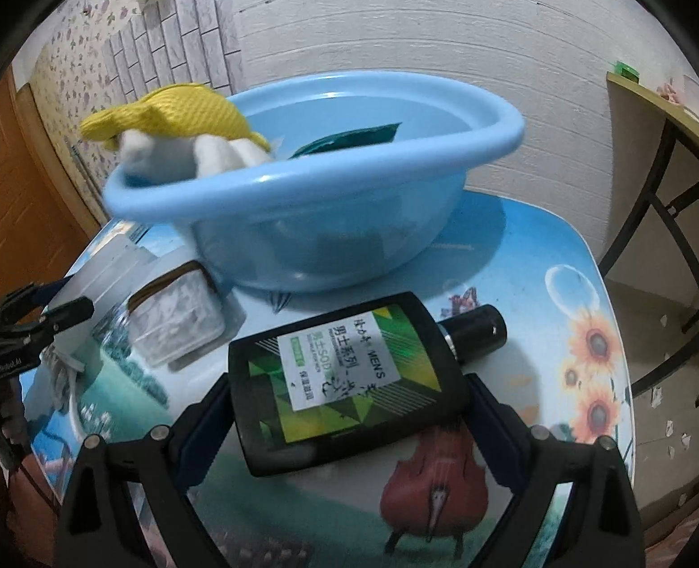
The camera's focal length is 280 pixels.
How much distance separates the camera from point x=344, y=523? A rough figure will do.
3 inches
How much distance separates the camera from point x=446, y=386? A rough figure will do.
4 inches
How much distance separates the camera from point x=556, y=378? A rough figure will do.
4 inches
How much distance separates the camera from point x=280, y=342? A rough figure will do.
4 inches
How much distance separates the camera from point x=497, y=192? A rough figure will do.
25 inches
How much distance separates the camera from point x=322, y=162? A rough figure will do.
2 inches
